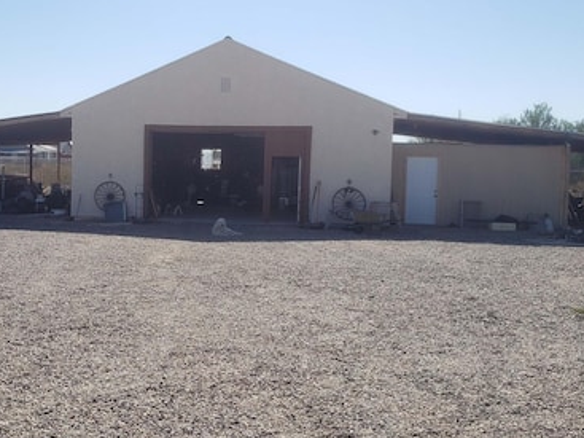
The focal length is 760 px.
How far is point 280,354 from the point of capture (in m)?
6.94

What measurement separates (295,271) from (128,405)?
6.96m

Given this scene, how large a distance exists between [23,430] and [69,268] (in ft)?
23.6

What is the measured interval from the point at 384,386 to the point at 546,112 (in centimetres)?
5071

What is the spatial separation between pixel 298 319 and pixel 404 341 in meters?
1.33

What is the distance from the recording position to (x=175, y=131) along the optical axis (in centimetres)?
2135

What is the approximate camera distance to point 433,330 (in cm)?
826

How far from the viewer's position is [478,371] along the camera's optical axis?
21.9 feet

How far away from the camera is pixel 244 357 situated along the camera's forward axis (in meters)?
6.77

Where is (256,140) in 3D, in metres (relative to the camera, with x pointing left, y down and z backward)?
(1.36, -3.01, -29.12)

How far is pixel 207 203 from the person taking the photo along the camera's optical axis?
29.4m

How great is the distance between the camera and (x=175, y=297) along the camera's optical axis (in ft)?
31.5

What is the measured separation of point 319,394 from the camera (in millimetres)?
5823

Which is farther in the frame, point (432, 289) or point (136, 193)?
point (136, 193)

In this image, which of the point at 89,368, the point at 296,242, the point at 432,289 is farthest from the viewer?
the point at 296,242

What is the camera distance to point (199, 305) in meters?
9.14

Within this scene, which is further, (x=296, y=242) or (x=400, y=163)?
(x=400, y=163)

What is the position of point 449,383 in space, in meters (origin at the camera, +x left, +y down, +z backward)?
(-1.26, 1.32, -6.30)

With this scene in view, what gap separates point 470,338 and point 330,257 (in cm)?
635

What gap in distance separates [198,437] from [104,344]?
2.48 metres

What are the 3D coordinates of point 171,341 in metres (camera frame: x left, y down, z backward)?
(1.17, 1.18, -7.25)

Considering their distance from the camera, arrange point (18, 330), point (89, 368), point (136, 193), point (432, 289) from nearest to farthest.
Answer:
1. point (89, 368)
2. point (18, 330)
3. point (432, 289)
4. point (136, 193)

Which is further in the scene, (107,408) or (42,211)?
(42,211)
